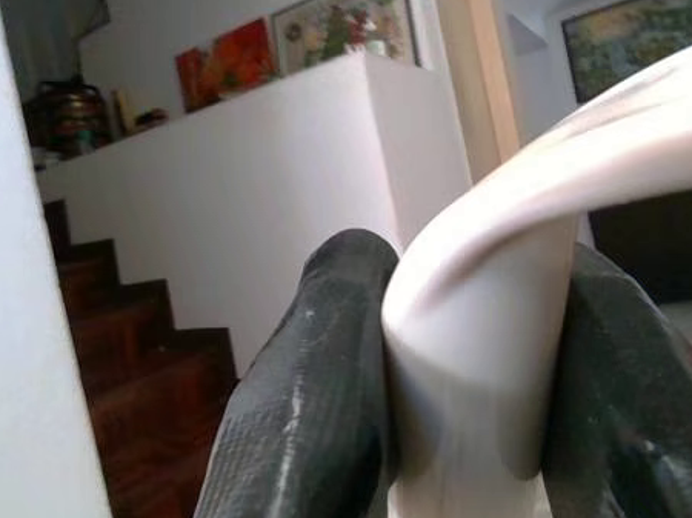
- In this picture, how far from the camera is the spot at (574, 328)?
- about 6.7 cm
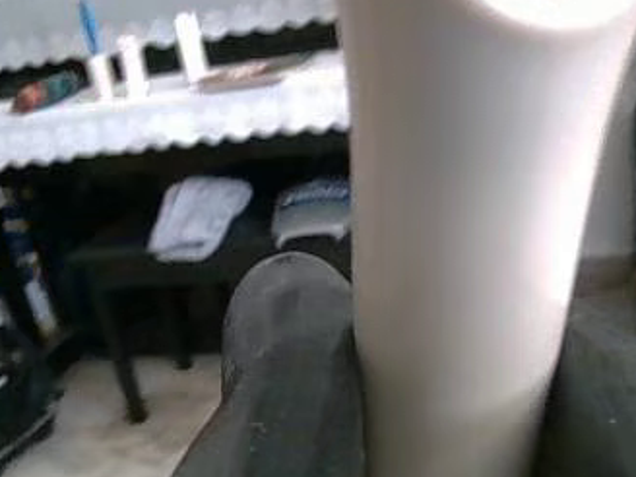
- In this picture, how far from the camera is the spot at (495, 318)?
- about 6.8 cm
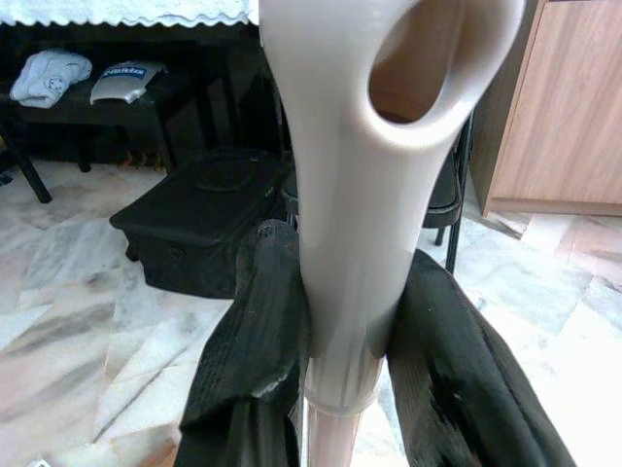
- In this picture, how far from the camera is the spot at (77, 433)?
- about 83.4 cm
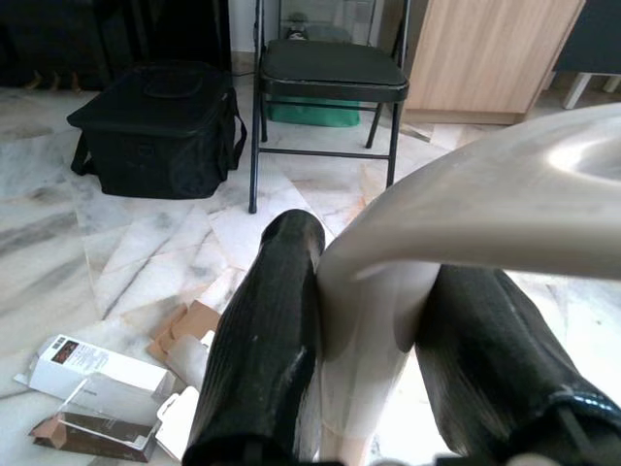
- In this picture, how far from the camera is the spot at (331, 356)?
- about 8.2 cm
